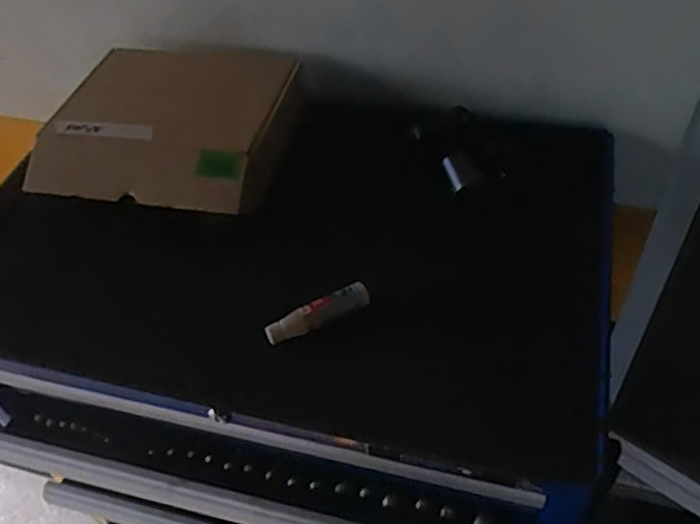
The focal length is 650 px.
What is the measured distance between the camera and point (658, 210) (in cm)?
84.1

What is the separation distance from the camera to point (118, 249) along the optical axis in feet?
2.408

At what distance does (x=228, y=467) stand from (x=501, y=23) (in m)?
0.604

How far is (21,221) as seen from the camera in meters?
0.736

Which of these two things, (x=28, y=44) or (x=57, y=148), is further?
(x=28, y=44)

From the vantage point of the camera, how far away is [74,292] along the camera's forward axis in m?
0.743

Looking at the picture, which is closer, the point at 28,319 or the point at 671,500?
the point at 28,319

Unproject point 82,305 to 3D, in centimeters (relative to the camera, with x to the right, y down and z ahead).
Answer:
(-30.4, 5.0, 74.2)

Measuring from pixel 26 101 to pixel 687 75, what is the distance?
967 mm

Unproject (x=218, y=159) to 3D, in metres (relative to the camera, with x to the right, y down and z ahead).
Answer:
(-0.146, -0.115, 0.726)

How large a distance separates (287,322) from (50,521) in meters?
1.130

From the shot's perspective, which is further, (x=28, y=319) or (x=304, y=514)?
(x=28, y=319)

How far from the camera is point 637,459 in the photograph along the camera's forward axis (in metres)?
1.447

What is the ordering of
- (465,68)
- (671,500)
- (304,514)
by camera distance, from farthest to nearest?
(671,500) > (465,68) > (304,514)

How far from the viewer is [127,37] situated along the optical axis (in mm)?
956

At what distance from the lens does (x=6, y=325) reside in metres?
0.748

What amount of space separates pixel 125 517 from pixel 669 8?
87.1cm

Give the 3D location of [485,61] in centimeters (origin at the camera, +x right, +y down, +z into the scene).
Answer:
(16.8, -24.9, 81.3)

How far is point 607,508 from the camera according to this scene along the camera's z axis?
1354 millimetres

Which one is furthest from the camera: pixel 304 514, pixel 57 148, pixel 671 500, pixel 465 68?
pixel 671 500

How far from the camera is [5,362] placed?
65.1cm

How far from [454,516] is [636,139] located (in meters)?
0.487

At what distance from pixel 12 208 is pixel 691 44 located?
2.507ft
